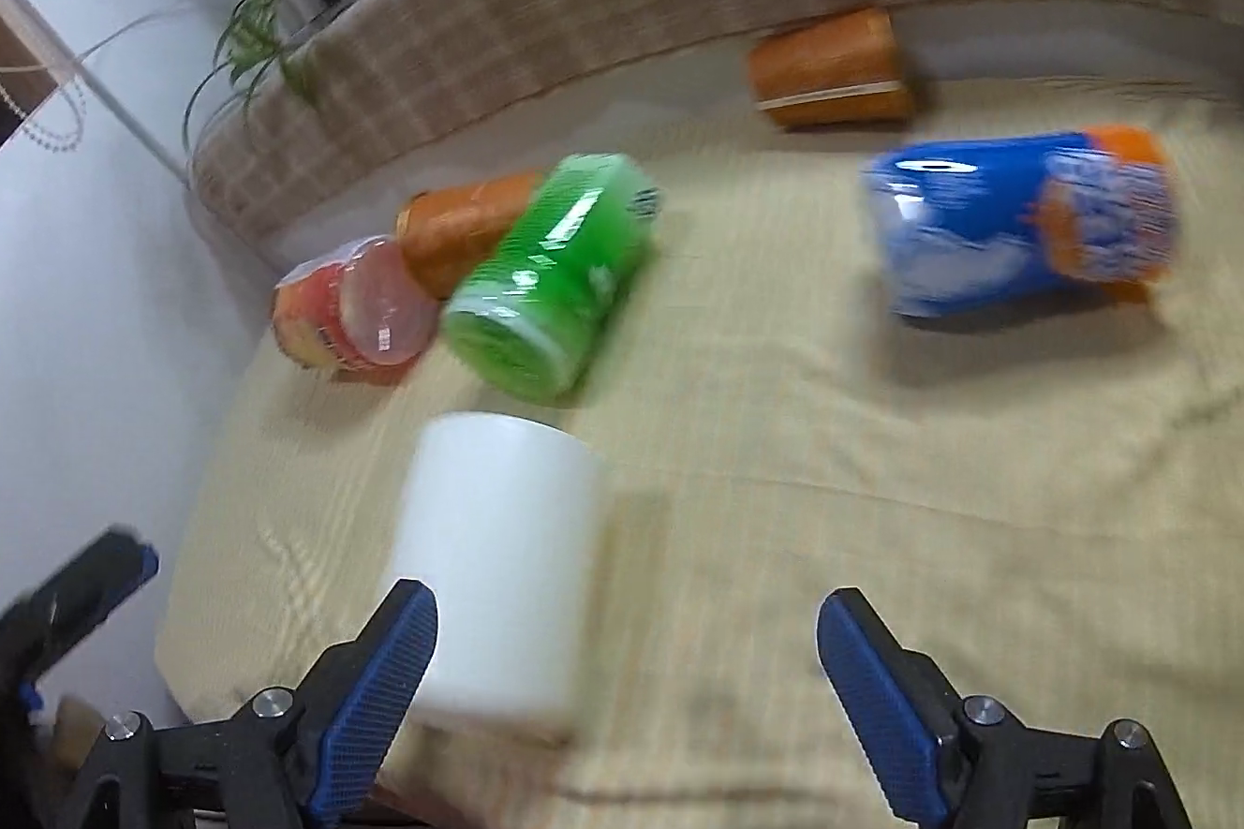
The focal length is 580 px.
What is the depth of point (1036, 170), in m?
0.146
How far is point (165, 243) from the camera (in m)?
0.451
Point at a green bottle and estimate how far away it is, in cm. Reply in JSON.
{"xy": [525, 318], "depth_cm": 23.1}
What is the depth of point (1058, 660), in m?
0.128
